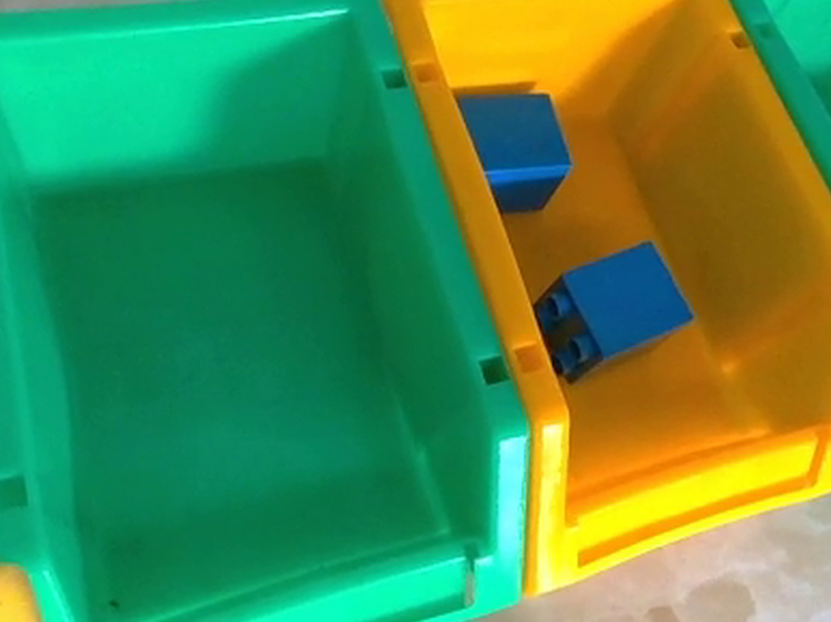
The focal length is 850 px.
Assume the gripper stays where it is. Does the orange-yellow bin @ (731,419) need to move right to align with it?
A: Yes
B: No
B
If the robot picked up the orange-yellow bin @ (731,419), which way would it have to carry it in the image to reach the blue lego @ (610,305), down or up?
A: down
B: up
B
From the camera's view, does the gripper sit left or right of the blue lego @ (610,305)?
A: right
B: left
B
If the gripper moves 100 mm forward, will its fingertips undershoot the orange-yellow bin @ (731,419)?
A: No
B: Yes
B
